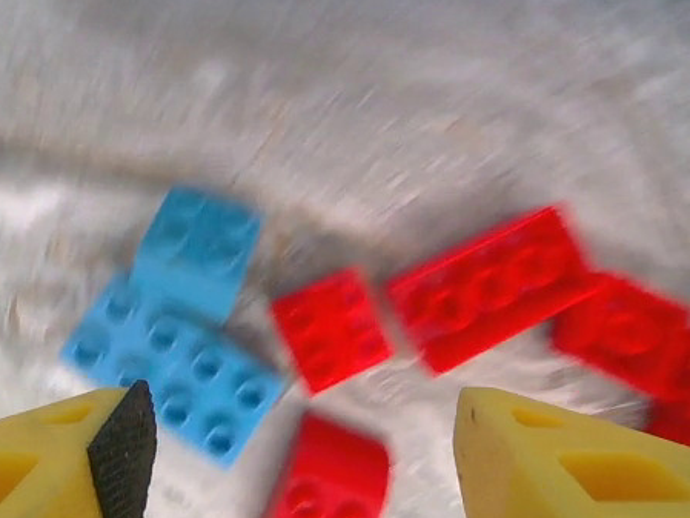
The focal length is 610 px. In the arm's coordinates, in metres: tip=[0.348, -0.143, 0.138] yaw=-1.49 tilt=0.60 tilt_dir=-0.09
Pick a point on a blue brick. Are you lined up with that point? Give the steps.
Blue brick: pixel (214, 392)
Where the gripper would land, going straight down: (262, 345)
Error right in the picture ≈ -0.016 m
Error up in the picture ≈ -0.013 m
Picture right, in the arm's axes = (cos(yaw), sin(yaw)) = (cos(-1.49), sin(-1.49)) = (0.081, -0.997)
Picture up, in the arm's axes = (-sin(yaw), cos(yaw)) = (0.997, 0.081)
Move = error right * picture right + error up * picture up = -0.016 * (0.081, -0.997) + (-0.013) * (0.997, 0.081) = (-0.014, 0.015) m
Target = tip + move = (0.348, -0.143) + (-0.014, 0.015) = (0.334, -0.128) m
Length of the move = sqrt((-0.014)^2 + 0.015^2) = 0.021 m
Lined up (within 0.02 m)? 0.021 >= 0.02, so no
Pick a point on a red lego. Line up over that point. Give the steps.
Red lego: pixel (331, 494)
Where the gripper would land, going straight down: (262, 345)
Error right in the picture ≈ 0.021 m
Error up in the picture ≈ -0.044 m
Picture right, in the arm's axes = (cos(yaw), sin(yaw)) = (cos(-1.49), sin(-1.49)) = (0.081, -0.997)
Picture up, in the arm's axes = (-sin(yaw), cos(yaw)) = (0.997, 0.081)
Move = error right * picture right + error up * picture up = 0.021 * (0.081, -0.997) + (-0.044) * (0.997, 0.081) = (-0.042, -0.025) m
Target = tip + move = (0.348, -0.143) + (-0.042, -0.025) = (0.306, -0.168) m
Length of the move = sqrt((-0.042)^2 + (-0.025)^2) = 0.049 m
Already lined up (within 0.02 m)? 0.049 >= 0.02, so no
